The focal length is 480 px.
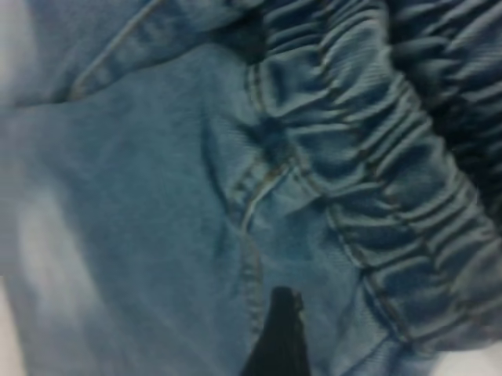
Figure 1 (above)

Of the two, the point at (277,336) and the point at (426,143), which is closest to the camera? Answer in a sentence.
Between the point at (277,336) and the point at (426,143), the one that comes first in depth is the point at (277,336).

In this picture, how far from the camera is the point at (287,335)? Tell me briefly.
The depth of the point at (287,335) is 9.9 cm.

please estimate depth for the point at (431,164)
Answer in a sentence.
The range from the camera to the point at (431,164) is 14.0 cm.

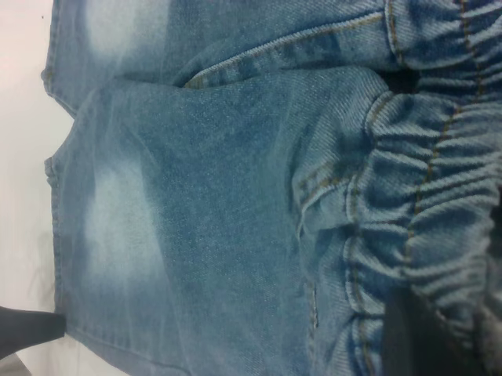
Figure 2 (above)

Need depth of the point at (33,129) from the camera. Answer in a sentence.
Seen from the camera, the point at (33,129) lies at a depth of 57.9 cm.

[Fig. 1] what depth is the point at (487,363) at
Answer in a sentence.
Measured from the camera, the point at (487,363) is 16.7 cm away.

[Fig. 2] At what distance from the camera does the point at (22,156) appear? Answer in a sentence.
From where the picture was taken, the point at (22,156) is about 61.4 cm away.

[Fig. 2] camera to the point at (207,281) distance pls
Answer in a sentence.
The distance from the camera to the point at (207,281) is 29.2 cm.

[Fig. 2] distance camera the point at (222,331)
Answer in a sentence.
Looking through the camera, the point at (222,331) is about 28.4 cm away.

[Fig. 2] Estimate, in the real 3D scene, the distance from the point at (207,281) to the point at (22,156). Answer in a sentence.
In the real scene, the point at (207,281) and the point at (22,156) are separated by 42.7 cm, point to point.

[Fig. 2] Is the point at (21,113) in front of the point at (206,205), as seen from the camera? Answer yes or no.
No

